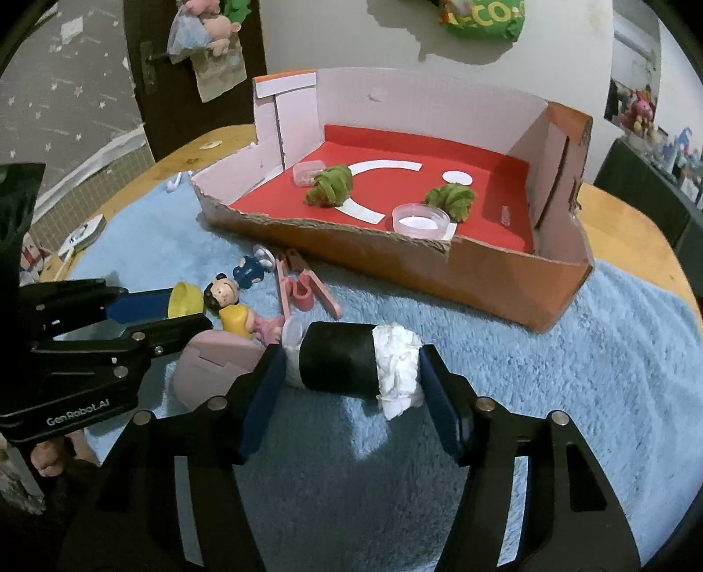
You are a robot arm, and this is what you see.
Point (x=329, y=465) from the black cylinder at pixel (x=338, y=361), distance?
about 5 centimeters
Are the camera and point (x=392, y=300) separated by more than 7 centimeters?
yes
Depth-wise, point (x=350, y=137) or the black cylinder at pixel (x=338, y=361): which comes first?
the black cylinder at pixel (x=338, y=361)
Is point (x=329, y=465) more in the foreground than point (x=337, y=325)?
yes
Which is the closer of the two, point (x=137, y=317) or point (x=492, y=214)?
point (x=137, y=317)
Tell me the distance between the camera and point (x=335, y=510).
about 8 centimeters
I'm wondering how far point (x=337, y=325) is from point (x=492, y=214).
about 17 centimeters
What's the 3D distance point (x=392, y=300) to point (x=350, y=137)?
about 25 centimeters
